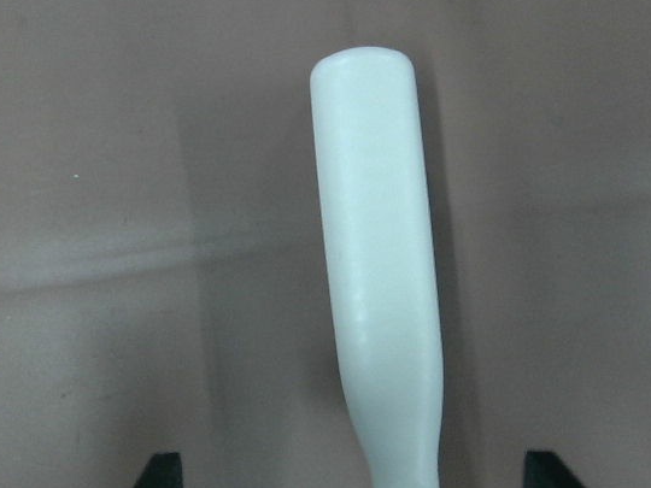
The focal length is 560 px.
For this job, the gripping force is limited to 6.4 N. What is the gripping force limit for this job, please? 6.4 N
Camera distance of the brush handle at x=376, y=275 in centimetres? Roughly is fine. 20 centimetres
How far does pixel x=76, y=121 lie from the point of view of this shot in centimetres? Roughly is fine. 26 centimetres
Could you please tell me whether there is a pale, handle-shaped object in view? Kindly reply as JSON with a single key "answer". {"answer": "yes"}
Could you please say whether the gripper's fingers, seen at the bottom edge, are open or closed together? Open, spread apart
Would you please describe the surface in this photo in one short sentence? The surface is plain, smooth and brownish-grey, with soft reflections.
I'd like the distance from the camera to pixel x=247, y=401. (in centimetres) Roughly is fine. 26 centimetres
